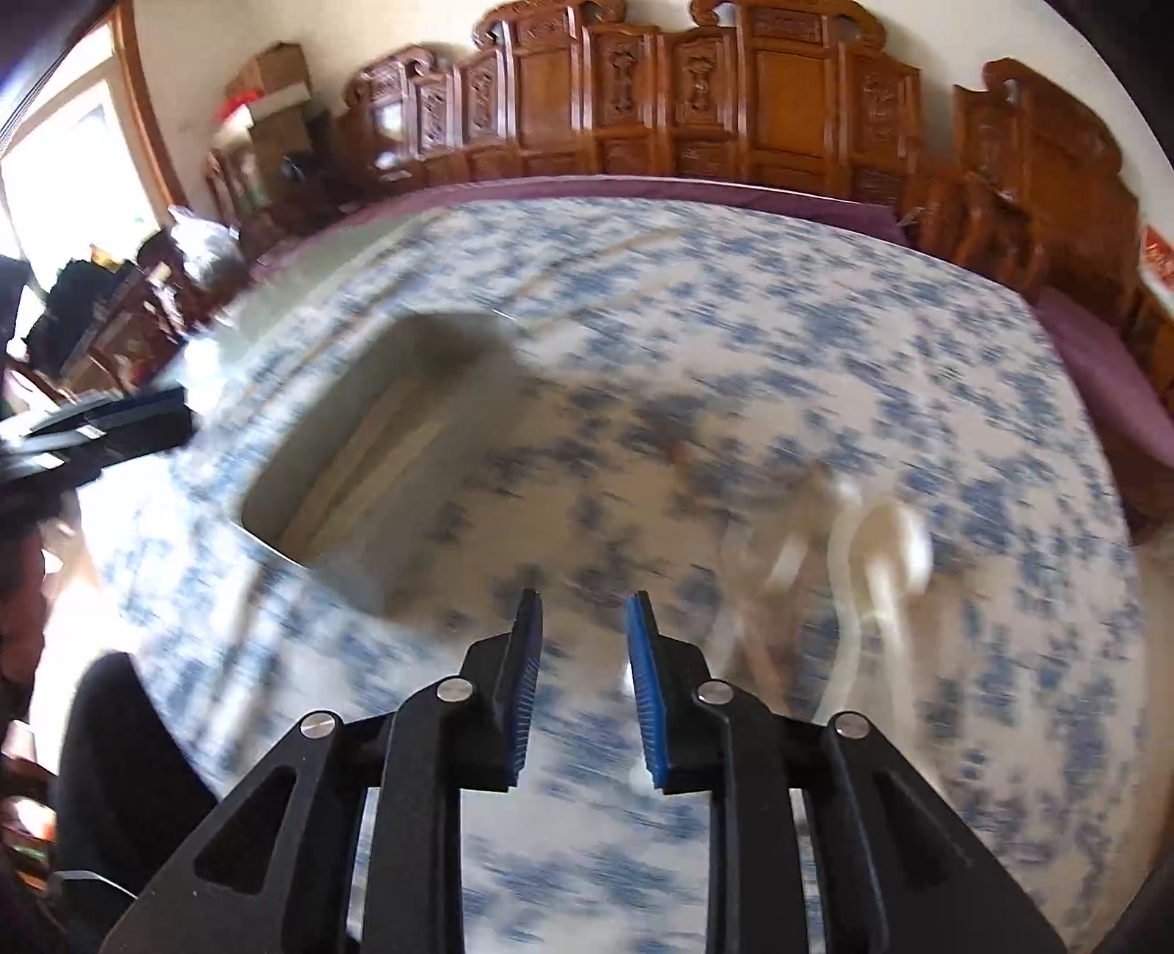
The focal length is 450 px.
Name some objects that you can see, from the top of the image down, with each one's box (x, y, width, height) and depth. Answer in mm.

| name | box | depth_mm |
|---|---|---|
| purple seat cushion | [347, 175, 561, 72] | 727 |
| gray rectangular tray | [238, 313, 286, 300] | 336 |
| white spoon | [814, 497, 119, 257] | 192 |

